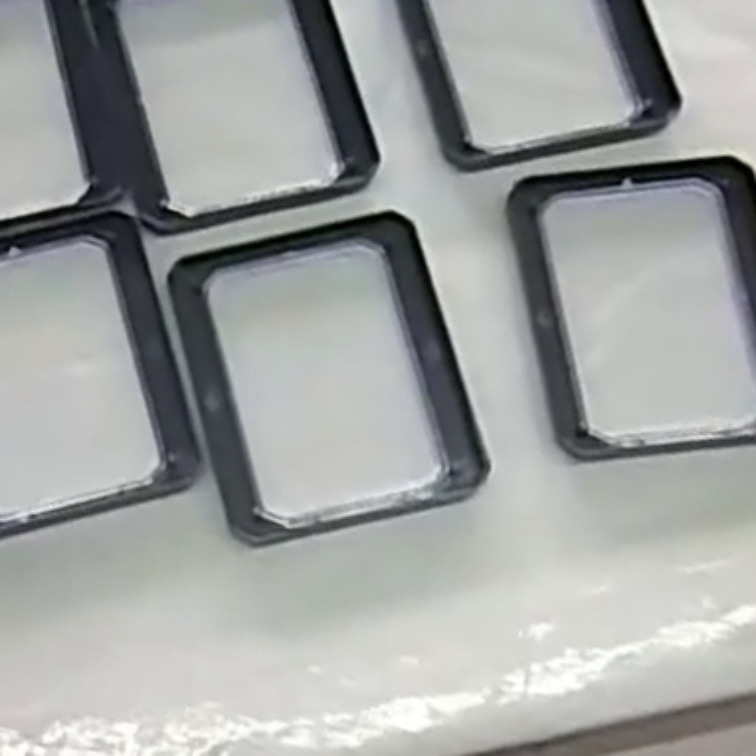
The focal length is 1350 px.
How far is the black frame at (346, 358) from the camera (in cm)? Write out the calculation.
Edges: (292, 233), (361, 524)
Physical span ≈ 7.8 cm
Span in the image = √((361 − 292)² + (524 − 233)²) = 299 px
Depth = focal length × physical span ÷ span in the image = 1350 × 7.8 ÷ 299 = 35.2 cm
